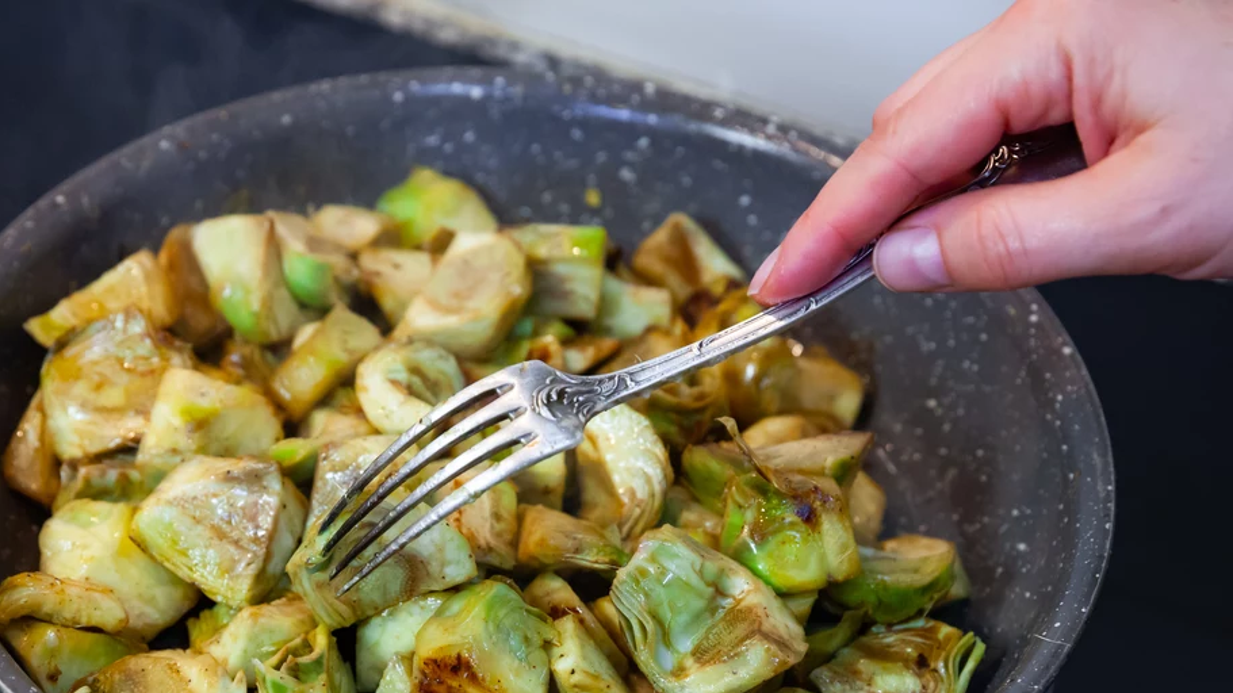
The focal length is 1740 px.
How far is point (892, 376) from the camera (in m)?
0.470
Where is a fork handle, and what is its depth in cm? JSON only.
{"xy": [854, 274], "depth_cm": 37.4}
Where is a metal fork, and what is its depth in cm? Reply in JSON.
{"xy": [575, 402], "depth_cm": 37.4}
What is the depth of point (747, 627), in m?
0.365
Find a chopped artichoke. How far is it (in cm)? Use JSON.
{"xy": [701, 621], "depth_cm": 36.9}
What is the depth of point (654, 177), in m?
0.492
